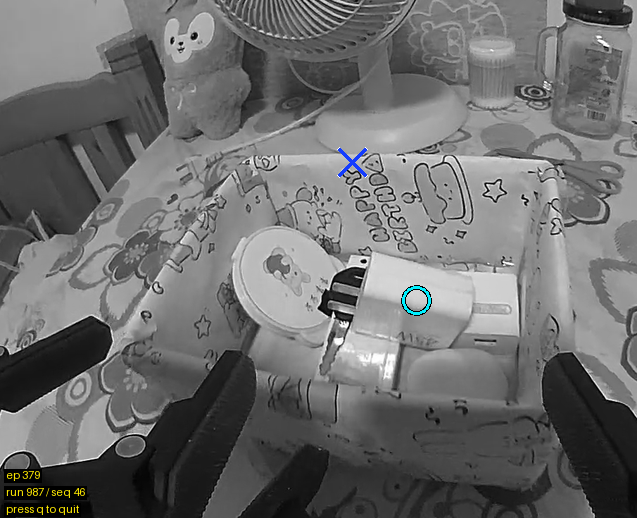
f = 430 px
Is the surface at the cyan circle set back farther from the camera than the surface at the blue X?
No.
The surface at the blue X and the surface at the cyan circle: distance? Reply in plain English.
Estimated: 9.5 centimeters.
